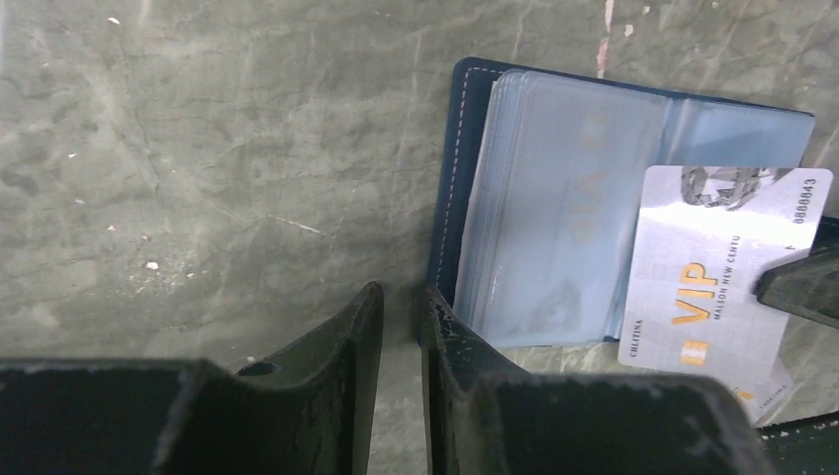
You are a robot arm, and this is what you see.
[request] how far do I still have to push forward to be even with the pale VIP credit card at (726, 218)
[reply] approx. 1.9 cm
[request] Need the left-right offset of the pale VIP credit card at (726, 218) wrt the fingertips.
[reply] right: 11.3 cm
